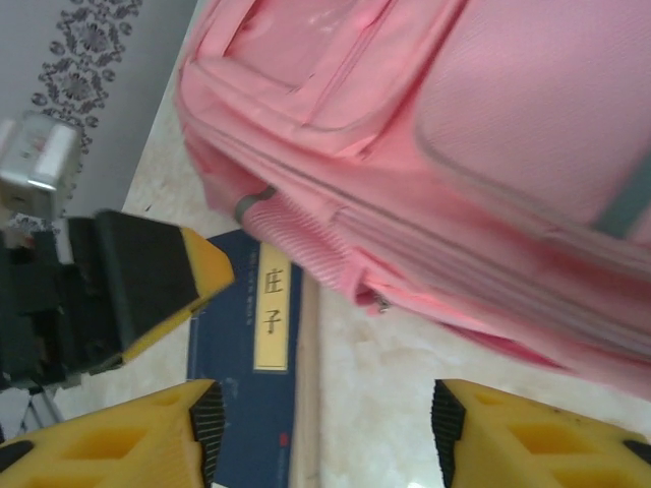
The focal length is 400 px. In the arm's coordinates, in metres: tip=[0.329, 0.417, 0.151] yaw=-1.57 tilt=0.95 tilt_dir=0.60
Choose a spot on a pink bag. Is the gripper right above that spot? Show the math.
Pink bag: pixel (441, 155)
Spot straight below the gripper: (496, 380)
Offset right in the picture ~ 0.011 m, after correcting for the viewing angle (in raw pixels, the point is left of the landing spot)
Offset up in the picture ~ 0.086 m
Picture right, in the arm's axes = (cos(yaw), sin(yaw)) = (cos(-1.57), sin(-1.57)) = (0.001, -1.000)
Picture up, in the arm's axes = (-sin(yaw), cos(yaw)) = (1.000, 0.001)
Move = offset right * picture right + offset up * picture up = 0.011 * (0.001, -1.000) + 0.086 * (1.000, 0.001) = (0.086, -0.011) m
Target = tip + move = (0.329, 0.417) + (0.086, -0.011) = (0.415, 0.406) m
Distance to move = sqrt(0.086**2 + (-0.011)**2) = 0.087 m
Lined up (within 0.02 m)? 0.087 >= 0.02, so no
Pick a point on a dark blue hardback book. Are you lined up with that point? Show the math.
Dark blue hardback book: pixel (245, 334)
Spot straight below the gripper: (496, 380)
Offset right in the picture ~ -0.171 m
Offset up in the picture ~ 0.029 m
Picture right, in the arm's axes = (cos(yaw), sin(yaw)) = (cos(-1.57), sin(-1.57)) = (0.001, -1.000)
Picture up, in the arm's axes = (-sin(yaw), cos(yaw)) = (1.000, 0.001)
Move = offset right * picture right + offset up * picture up = -0.171 * (0.001, -1.000) + 0.029 * (1.000, 0.001) = (0.029, 0.171) m
Target = tip + move = (0.329, 0.417) + (0.029, 0.171) = (0.358, 0.588) m
Distance to move = sqrt(0.029**2 + 0.171**2) = 0.173 m
Lined up (within 0.02 m)? 0.173 >= 0.02, so no
